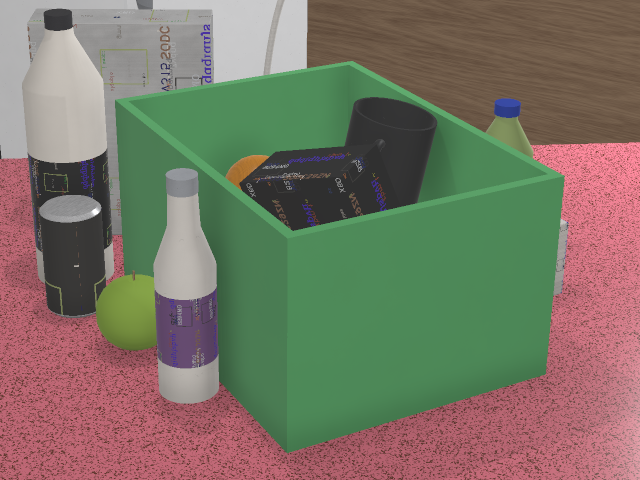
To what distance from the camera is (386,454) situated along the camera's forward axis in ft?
4.133

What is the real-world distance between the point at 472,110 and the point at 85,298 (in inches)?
123.14

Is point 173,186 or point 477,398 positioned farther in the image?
point 477,398

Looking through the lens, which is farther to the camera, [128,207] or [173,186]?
[128,207]

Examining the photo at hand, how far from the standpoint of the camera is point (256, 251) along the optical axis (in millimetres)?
1228

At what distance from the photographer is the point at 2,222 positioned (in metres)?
1.713

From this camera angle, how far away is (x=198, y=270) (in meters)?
1.279

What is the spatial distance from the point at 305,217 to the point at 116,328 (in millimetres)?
225

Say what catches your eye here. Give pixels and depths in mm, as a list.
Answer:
- box [322, 185]: 1325 mm

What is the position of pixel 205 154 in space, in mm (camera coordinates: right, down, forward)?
(-130, -97, 1550)

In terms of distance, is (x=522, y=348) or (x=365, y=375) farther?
(x=522, y=348)

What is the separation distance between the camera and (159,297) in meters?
1.297

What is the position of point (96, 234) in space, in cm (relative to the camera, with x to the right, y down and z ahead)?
(-24.0, -0.6, 146.1)

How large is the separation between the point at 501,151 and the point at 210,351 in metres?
0.352

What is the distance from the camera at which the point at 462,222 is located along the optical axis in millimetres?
1258

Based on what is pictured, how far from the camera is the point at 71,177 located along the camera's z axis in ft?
4.901

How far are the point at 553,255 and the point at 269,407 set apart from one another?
1.036ft

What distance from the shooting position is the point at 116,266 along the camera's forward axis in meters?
1.605
